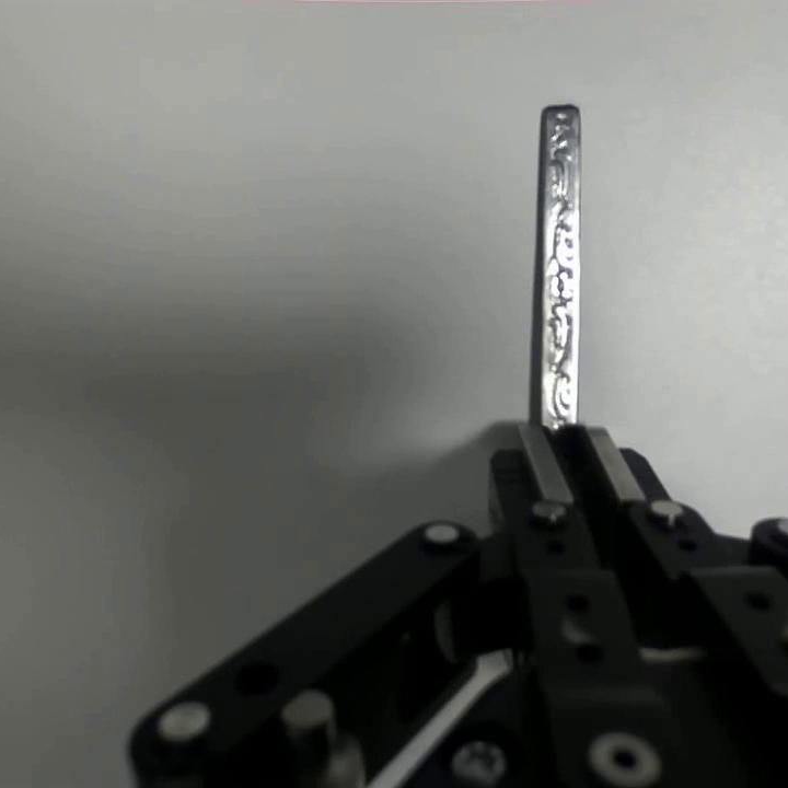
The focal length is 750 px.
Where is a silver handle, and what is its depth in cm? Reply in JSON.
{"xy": [559, 275], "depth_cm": 16.6}
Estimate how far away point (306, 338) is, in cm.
17.0
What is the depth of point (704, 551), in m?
0.115
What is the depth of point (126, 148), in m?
0.167
